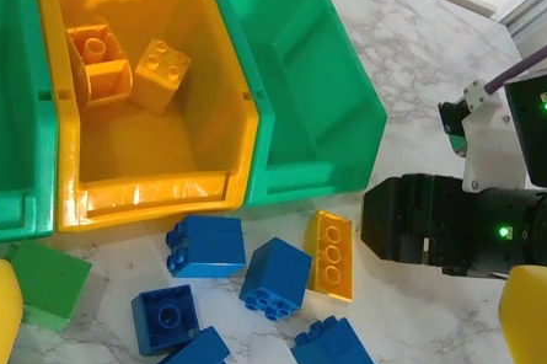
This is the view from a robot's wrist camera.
Query: Relative to the gripper, which way, right or left in the camera view, is the loose orange brick at pixel (331, 255)'s sideways misalignment?
[A] left
[B] right
Result: [B] right
Query: Which side of the yellow-orange bin at pixel (146, 148) do I nudge, right or left, so it ends up closer to the middle of the image?
[A] right
[B] left
Result: [B] left
